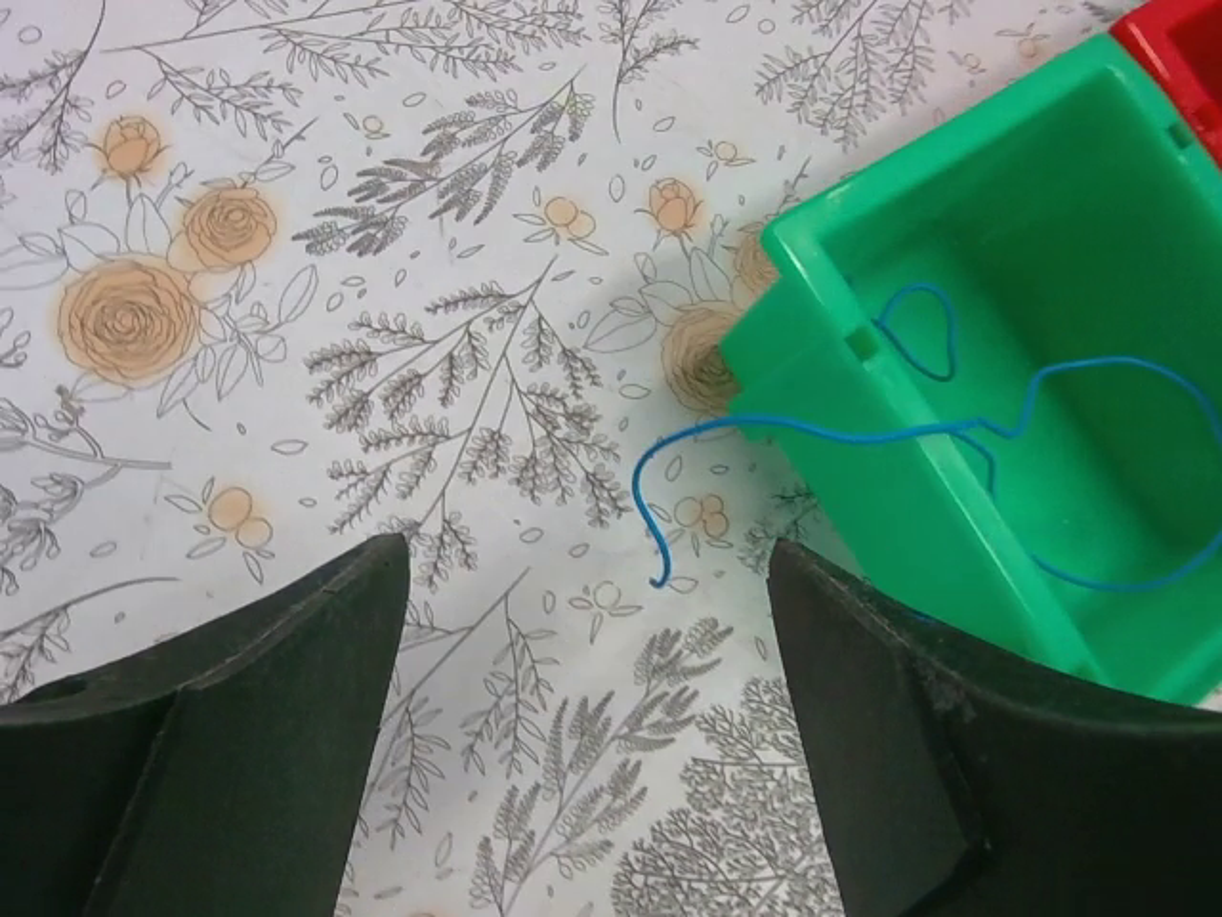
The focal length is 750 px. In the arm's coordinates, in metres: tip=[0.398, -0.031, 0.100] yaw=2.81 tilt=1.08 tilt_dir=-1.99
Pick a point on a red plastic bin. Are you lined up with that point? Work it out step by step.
Red plastic bin: pixel (1173, 37)
Going straight down, the gripper lands at: (552, 576)
Gap right in the image ~ 0.155 m
Gap up in the image ~ 0.138 m
Image right, in the arm's axes = (cos(yaw), sin(yaw)) = (cos(2.81), sin(2.81)) = (-0.946, 0.326)
Image up, in the arm's axes = (-sin(yaw), cos(yaw)) = (-0.326, -0.946)
Move = gap right * image right + gap up * image up = 0.155 * (-0.946, 0.326) + 0.138 * (-0.326, -0.946) = (-0.192, -0.080) m
New position = tip + move = (0.398, -0.031) + (-0.192, -0.080) = (0.206, -0.111) m
Length of the move = sqrt((-0.192)**2 + (-0.080)**2) = 0.208 m
Lined up (within 0.02 m)? 0.208 >= 0.02, so no
